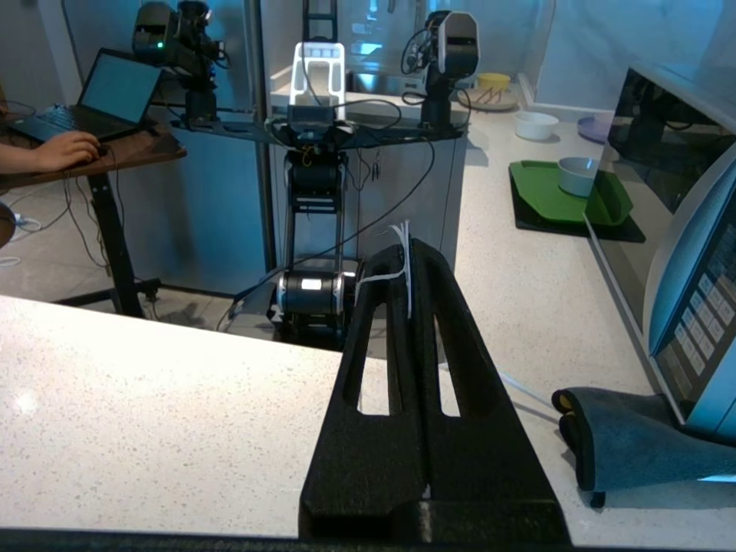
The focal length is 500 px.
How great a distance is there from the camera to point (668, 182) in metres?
0.59

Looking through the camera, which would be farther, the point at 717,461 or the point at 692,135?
the point at 692,135

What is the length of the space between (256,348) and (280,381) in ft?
0.21

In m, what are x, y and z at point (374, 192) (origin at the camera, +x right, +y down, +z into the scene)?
(0.019, -0.263, 1.551)

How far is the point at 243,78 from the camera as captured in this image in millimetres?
1535

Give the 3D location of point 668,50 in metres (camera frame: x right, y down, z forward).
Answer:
(0.815, -0.612, 1.339)

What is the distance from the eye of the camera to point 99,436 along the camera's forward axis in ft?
1.56

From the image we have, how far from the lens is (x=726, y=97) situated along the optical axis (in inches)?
21.84

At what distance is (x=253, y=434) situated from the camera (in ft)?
1.58

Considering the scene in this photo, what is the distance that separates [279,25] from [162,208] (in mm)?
765

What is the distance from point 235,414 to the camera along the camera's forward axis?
502mm

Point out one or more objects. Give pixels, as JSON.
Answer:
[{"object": "thin white string", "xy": [405, 271]}]

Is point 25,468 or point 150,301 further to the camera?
point 150,301

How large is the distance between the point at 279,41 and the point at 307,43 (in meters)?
0.35

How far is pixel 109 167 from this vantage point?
1.18 m

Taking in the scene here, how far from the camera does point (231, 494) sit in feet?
1.41

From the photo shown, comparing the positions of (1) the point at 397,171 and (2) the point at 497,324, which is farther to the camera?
(1) the point at 397,171

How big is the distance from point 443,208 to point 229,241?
798 mm
